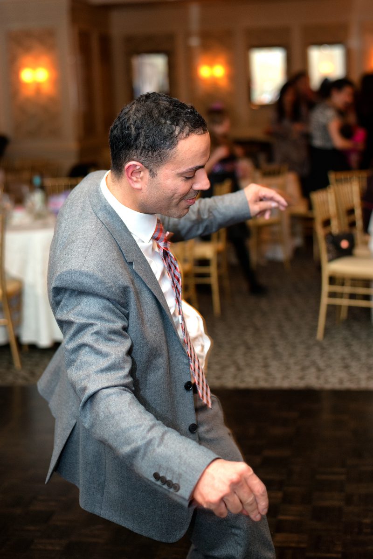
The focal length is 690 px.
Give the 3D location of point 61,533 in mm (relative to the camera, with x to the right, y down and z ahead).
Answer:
(-460, 935, 2557)

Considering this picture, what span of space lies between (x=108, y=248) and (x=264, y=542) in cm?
82

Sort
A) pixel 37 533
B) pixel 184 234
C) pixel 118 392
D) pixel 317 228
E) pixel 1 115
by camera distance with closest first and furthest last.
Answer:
pixel 118 392 < pixel 184 234 < pixel 37 533 < pixel 317 228 < pixel 1 115

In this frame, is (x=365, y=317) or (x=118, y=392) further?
(x=365, y=317)

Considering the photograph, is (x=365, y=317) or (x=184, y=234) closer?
(x=184, y=234)

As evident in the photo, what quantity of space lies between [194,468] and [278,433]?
225cm

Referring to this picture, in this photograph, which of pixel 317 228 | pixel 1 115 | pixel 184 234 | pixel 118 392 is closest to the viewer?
pixel 118 392

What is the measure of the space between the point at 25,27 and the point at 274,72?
4482mm

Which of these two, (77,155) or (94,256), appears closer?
(94,256)

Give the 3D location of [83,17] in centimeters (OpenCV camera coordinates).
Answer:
(-160, -406, 1078)

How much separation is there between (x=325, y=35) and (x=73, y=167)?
5507 millimetres

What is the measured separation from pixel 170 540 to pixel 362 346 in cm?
316

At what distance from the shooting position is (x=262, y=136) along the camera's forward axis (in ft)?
40.8

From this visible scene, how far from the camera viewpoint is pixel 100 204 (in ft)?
4.96

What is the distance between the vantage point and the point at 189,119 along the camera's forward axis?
54.2 inches

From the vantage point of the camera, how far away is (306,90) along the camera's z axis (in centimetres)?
834

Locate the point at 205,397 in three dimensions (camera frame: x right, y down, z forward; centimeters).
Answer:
(5, 29, 170)

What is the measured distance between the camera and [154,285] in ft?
4.91

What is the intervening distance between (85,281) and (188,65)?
11.6m

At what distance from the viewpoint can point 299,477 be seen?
289 centimetres

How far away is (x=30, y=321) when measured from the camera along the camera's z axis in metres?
4.75

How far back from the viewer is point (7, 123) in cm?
1068

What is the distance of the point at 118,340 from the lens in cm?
134
